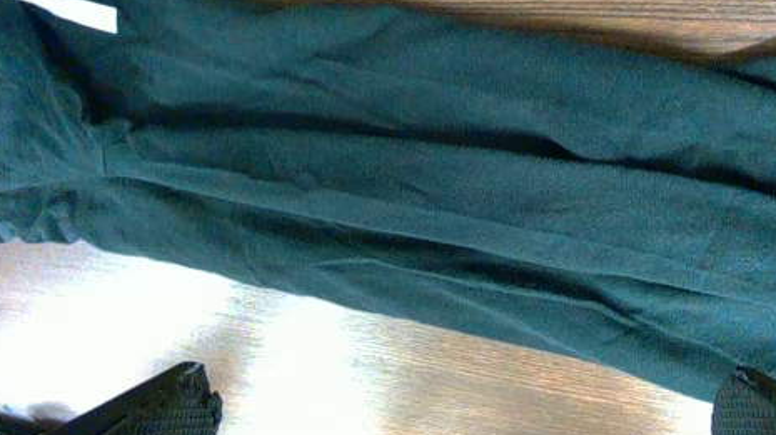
Tell me the gap between the fingertips and the dark grey-green cloth garment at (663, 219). Answer in millimetres.
184 millimeters.
